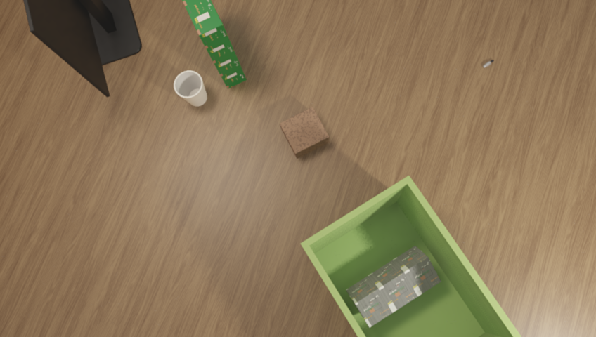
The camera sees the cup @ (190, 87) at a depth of 1.38 m.
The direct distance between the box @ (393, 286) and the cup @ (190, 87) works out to 0.71 m.
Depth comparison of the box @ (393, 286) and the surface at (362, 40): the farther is the surface at (362, 40).
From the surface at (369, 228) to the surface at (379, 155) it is 0.18 m.
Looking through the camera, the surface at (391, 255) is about 1.26 m away.
